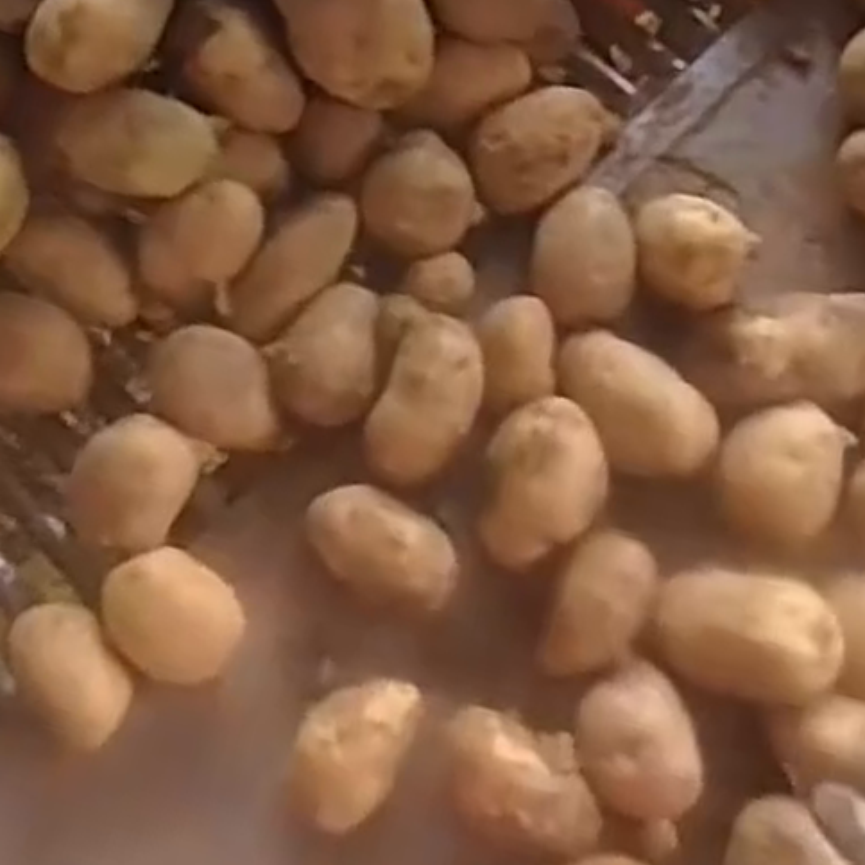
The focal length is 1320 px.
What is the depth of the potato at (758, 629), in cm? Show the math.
Edges: (648, 637), (843, 637)
Physical size ≈ 8.5 cm
Apparent size = 843 − 648 = 195 px
Depth = focal length × physical size / apparent size = 1320 × 8.5 / 195 = 57.5 cm
